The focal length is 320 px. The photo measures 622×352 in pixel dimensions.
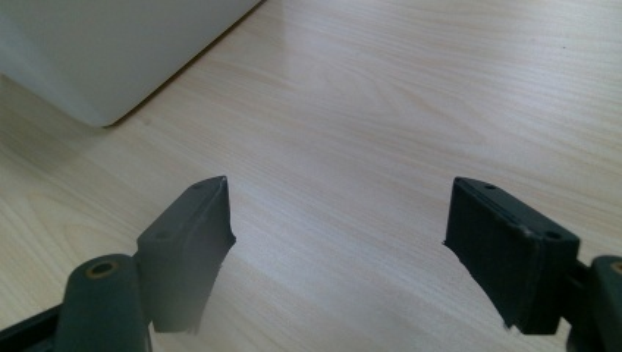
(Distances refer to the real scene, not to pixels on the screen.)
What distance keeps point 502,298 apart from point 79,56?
233 mm

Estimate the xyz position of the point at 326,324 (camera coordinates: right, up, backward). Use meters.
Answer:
(0.007, -0.069, -0.148)

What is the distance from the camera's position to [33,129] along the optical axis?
0.745 feet

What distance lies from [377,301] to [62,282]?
0.536ft

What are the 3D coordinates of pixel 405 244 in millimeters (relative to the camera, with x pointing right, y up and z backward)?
(49, -35, -165)

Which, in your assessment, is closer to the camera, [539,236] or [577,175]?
[539,236]

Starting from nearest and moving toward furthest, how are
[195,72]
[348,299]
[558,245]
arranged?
[558,245], [348,299], [195,72]

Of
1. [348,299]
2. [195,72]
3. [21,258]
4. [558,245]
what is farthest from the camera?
[195,72]

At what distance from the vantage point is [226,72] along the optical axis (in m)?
0.245

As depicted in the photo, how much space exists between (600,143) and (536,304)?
0.576 ft

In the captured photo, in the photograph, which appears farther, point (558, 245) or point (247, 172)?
point (247, 172)

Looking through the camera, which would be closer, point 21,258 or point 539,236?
point 539,236

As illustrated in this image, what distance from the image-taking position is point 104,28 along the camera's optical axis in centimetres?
18.9

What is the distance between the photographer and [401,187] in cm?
18.2

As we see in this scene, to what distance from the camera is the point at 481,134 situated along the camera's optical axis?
197 mm

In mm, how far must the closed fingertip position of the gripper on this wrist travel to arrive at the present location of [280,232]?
71

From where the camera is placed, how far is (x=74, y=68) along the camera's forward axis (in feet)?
0.606

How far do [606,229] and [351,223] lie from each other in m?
0.128

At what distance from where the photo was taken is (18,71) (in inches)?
8.13

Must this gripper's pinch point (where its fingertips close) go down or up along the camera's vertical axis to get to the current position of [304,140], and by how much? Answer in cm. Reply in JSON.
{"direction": "up", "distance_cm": 2.9}

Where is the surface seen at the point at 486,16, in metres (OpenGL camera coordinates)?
(0.142, 0.128, -0.255)

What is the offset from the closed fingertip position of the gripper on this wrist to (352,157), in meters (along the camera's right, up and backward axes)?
(0.017, 0.018, -0.083)

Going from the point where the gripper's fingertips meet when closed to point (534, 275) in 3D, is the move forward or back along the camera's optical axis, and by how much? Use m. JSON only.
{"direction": "back", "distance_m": 0.045}

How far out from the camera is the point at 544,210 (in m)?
0.168

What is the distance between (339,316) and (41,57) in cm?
20.8

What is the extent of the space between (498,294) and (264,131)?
164 mm

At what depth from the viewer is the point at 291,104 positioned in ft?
0.730
